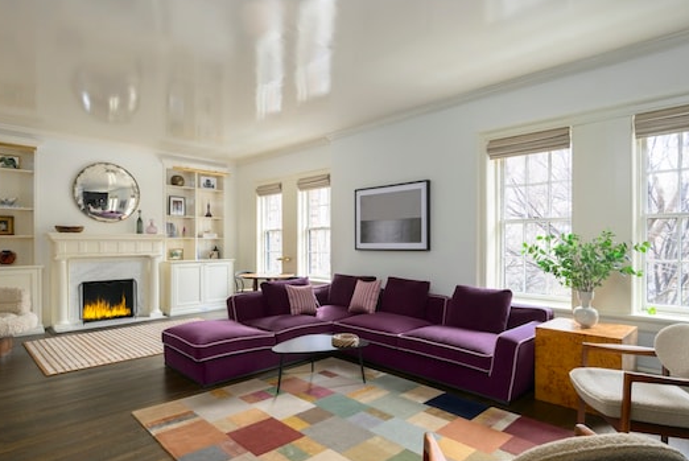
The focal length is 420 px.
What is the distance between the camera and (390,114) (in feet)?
16.9

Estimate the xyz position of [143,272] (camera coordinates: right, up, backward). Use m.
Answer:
(-3.24, -0.69, -6.70)

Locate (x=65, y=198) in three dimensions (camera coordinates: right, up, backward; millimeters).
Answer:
(-4059, 452, -6087)

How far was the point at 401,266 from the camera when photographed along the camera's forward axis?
16.7 ft

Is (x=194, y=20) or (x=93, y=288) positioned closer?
(x=194, y=20)

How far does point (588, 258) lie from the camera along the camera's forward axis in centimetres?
329

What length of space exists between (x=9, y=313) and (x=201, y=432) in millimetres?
3508

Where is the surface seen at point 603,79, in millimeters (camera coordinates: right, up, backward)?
(2193, 1266, -3617)

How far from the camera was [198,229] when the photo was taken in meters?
7.69

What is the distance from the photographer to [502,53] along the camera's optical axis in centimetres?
351

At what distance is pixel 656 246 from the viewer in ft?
11.3

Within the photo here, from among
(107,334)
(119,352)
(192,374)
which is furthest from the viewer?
(107,334)

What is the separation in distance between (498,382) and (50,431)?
3150mm

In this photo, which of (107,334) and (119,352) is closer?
(119,352)

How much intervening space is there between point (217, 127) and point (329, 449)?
4482 mm

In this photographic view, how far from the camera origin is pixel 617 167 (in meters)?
3.55

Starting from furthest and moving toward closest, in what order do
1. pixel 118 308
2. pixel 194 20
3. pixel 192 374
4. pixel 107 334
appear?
pixel 118 308
pixel 107 334
pixel 192 374
pixel 194 20

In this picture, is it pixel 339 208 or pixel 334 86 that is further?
pixel 339 208

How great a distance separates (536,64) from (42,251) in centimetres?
651

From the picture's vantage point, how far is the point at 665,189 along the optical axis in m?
3.43

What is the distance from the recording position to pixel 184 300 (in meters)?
7.00

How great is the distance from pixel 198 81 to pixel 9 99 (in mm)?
2220

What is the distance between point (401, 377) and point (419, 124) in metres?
2.86
